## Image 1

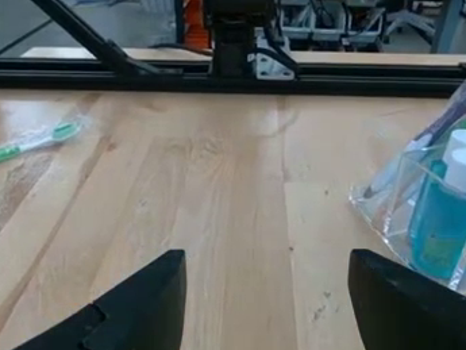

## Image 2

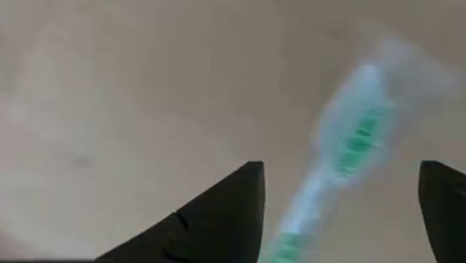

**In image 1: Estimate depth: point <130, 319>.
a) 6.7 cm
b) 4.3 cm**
a

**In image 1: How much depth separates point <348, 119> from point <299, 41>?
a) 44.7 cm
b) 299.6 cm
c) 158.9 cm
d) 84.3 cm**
c

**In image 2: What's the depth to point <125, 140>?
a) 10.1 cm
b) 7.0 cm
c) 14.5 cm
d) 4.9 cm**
c

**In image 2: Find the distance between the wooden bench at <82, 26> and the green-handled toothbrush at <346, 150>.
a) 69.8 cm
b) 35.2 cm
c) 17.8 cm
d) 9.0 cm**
d

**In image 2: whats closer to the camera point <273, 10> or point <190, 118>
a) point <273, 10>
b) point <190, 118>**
a

